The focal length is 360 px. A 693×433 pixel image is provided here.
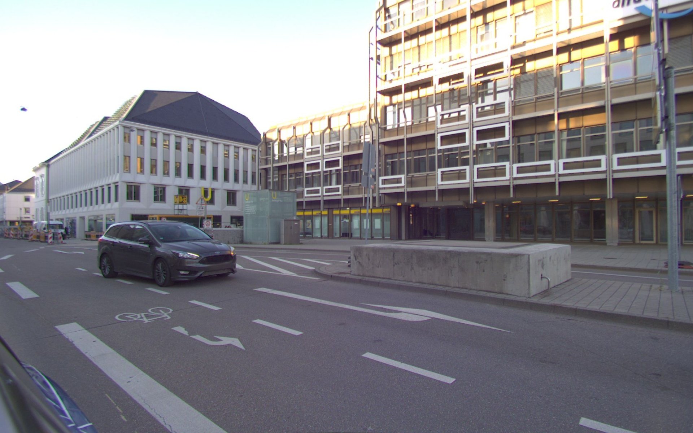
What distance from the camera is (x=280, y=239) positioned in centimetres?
2783

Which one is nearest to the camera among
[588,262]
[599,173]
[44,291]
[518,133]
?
[44,291]

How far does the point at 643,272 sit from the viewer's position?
11.8m

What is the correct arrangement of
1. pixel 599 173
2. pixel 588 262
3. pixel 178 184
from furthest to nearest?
pixel 178 184 → pixel 599 173 → pixel 588 262

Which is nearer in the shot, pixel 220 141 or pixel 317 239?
pixel 317 239

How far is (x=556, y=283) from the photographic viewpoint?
23.0 ft

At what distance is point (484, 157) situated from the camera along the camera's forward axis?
87.2 feet

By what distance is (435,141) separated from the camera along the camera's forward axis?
26.0 metres

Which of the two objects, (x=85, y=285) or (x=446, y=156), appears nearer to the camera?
(x=85, y=285)

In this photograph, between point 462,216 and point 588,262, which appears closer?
point 588,262

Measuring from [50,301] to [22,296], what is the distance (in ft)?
3.76

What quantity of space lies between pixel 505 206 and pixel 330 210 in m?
16.2

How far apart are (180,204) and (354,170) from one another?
19556mm

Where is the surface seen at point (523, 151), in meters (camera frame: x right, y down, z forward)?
(14.46, -4.94, 28.54)

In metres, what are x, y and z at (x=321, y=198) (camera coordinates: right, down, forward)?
(-1.92, -1.61, 35.74)

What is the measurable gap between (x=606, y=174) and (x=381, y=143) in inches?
605

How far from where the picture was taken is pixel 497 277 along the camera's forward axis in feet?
20.4

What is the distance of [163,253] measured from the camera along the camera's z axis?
26.5ft

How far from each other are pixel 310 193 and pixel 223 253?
97.0ft

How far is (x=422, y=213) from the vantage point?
3508cm

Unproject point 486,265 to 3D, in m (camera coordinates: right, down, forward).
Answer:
(2.58, 0.85, 6.37)

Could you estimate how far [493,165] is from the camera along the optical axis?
2350 centimetres

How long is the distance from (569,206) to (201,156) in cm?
4252
